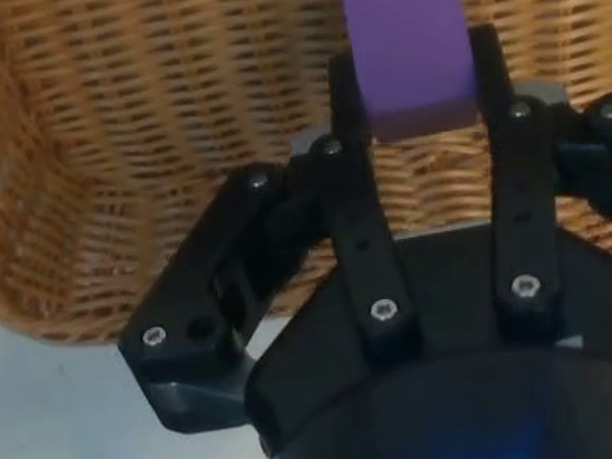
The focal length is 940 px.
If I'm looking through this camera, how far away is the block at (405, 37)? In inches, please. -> 8.1 in.
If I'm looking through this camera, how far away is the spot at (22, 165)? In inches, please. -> 13.1 in.
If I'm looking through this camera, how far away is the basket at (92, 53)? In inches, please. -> 12.5 in.
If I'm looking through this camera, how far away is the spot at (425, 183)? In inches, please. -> 13.4 in.
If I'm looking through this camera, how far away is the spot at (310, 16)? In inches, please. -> 12.2 in.
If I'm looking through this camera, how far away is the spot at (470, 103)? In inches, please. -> 8.1 in.
